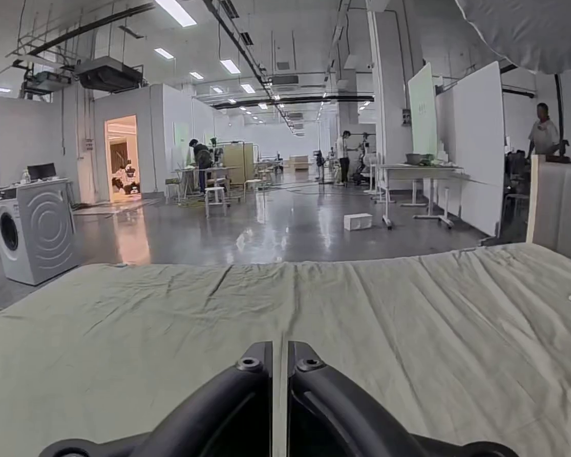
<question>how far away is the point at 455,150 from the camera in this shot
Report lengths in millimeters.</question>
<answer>Around 3283 millimeters.</answer>
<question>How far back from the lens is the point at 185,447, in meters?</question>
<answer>It's 0.054 meters away.</answer>
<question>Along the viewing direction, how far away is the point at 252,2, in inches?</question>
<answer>Looks like 217.6 inches.</answer>
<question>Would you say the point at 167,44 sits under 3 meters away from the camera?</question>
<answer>no</answer>
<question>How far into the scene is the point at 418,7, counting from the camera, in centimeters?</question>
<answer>518.3 centimeters, roughly.</answer>
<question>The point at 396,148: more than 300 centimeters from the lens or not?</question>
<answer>yes</answer>
